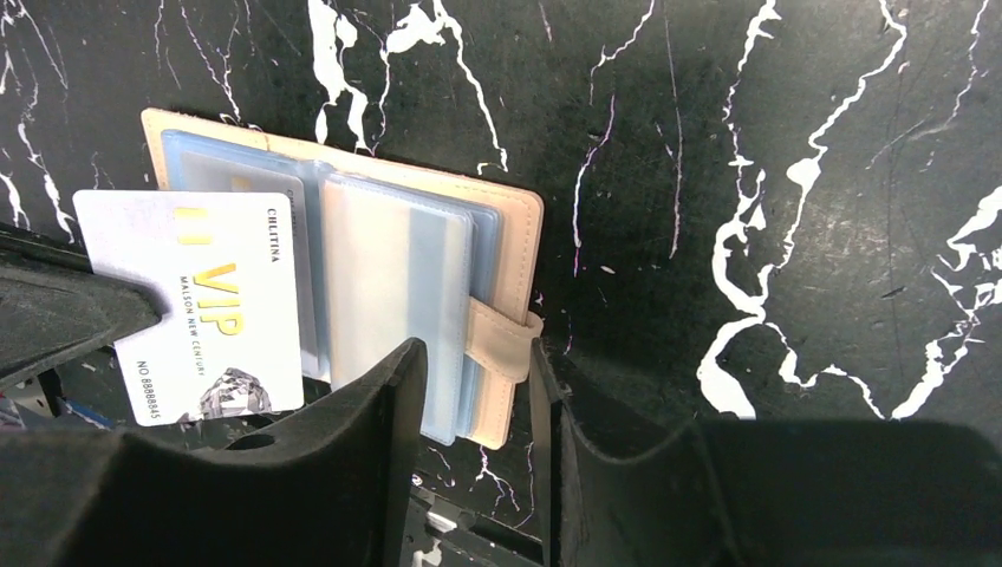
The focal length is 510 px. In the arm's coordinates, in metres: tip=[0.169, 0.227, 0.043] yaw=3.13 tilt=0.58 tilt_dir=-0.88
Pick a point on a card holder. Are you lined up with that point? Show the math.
Card holder: at (502, 315)
Spot straight below the gripper: (498, 322)
Offset right in the picture ≈ 0.000 m
Offset up in the picture ≈ 0.001 m
Picture right, in the arm's axes = (cos(yaw), sin(yaw)) = (cos(3.13), sin(3.13)) = (-1.000, 0.012)
Picture up, in the arm's axes = (-sin(yaw), cos(yaw)) = (-0.012, -1.000)
Move = offset right × picture right + offset up × picture up = 0.000 × (-1.000, 0.012) + 0.001 × (-0.012, -1.000) = (0.000, -0.001) m
Target = tip + move = (0.169, 0.227) + (0.000, -0.001) = (0.169, 0.226) m
Distance to move = √(0.000² + (-0.001)²) = 0.001 m
Lined up (within 0.02 m)? 0.001 < 0.02, so yes
